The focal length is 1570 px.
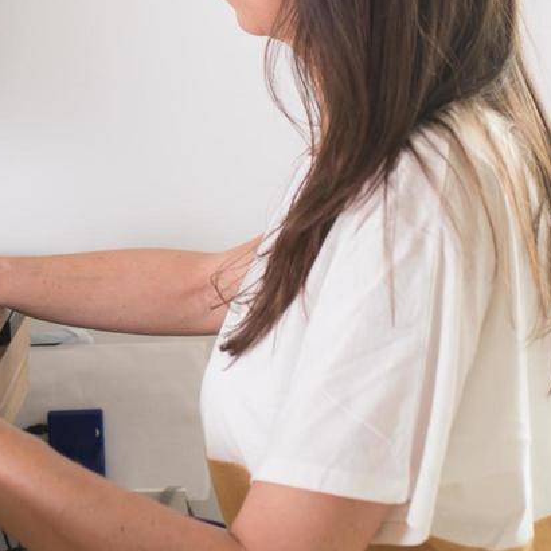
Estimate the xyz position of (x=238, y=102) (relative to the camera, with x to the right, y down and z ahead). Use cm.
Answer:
(-4, -20, 187)

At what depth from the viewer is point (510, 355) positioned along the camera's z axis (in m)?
1.02

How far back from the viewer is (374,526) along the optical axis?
3.15 ft

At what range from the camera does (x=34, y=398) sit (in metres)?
1.82

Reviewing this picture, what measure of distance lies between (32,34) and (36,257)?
1.21 feet

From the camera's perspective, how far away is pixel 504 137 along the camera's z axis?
106cm

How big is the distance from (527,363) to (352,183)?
0.18 meters

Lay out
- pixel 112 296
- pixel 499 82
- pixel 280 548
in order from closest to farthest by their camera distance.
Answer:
pixel 280 548 → pixel 499 82 → pixel 112 296

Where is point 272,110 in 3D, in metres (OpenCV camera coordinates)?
(0.00, -0.19, 1.87)

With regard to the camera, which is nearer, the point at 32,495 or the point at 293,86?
the point at 32,495

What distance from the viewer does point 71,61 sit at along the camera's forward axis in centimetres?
184

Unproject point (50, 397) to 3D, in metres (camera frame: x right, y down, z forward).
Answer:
(-0.26, 0.14, 1.83)

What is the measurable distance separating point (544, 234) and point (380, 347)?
0.19m

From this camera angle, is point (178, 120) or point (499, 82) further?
point (178, 120)

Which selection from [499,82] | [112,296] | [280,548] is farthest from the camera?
[112,296]

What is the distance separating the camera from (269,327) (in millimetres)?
1065

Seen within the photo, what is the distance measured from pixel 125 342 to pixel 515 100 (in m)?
0.86

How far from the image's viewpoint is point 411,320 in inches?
37.5

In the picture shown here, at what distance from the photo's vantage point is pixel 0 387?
151 cm

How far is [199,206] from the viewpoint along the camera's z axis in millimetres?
1877

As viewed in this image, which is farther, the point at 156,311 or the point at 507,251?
the point at 156,311

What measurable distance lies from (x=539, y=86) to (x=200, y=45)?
0.40 meters

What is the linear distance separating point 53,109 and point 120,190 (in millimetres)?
123
